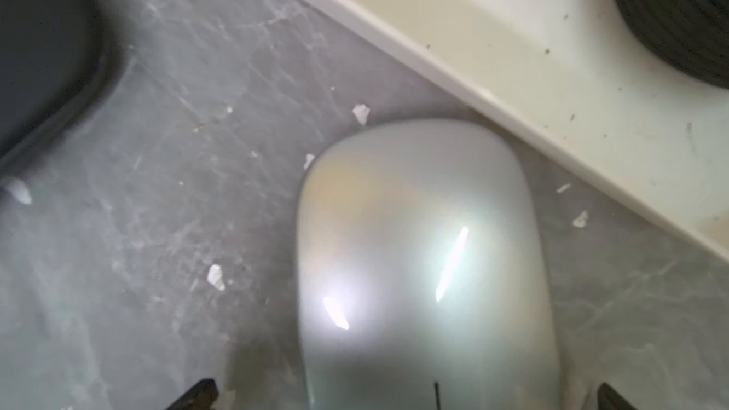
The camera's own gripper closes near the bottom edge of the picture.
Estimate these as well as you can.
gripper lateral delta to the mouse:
Right 9mm
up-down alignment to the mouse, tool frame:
Up 20mm
